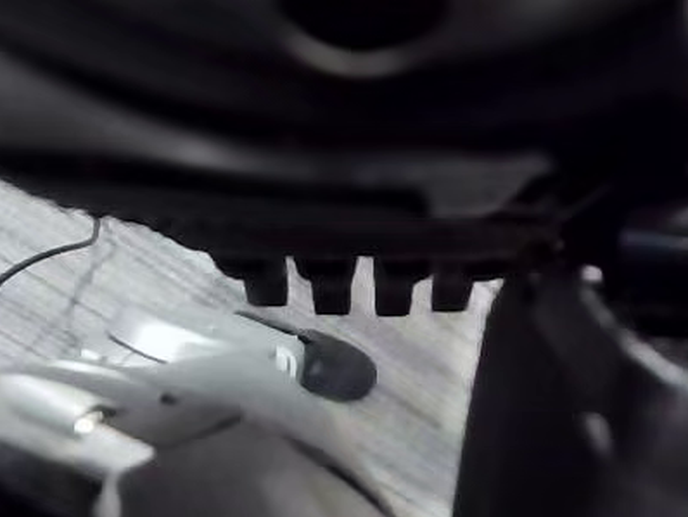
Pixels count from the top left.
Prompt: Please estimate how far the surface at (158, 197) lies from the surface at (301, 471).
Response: 53 millimeters

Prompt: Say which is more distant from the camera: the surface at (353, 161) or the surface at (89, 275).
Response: The surface at (89, 275)

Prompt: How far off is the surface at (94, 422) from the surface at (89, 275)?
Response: 524 millimeters

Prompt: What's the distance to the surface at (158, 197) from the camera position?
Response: 65 millimeters

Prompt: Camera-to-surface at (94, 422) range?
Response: 72 millimeters

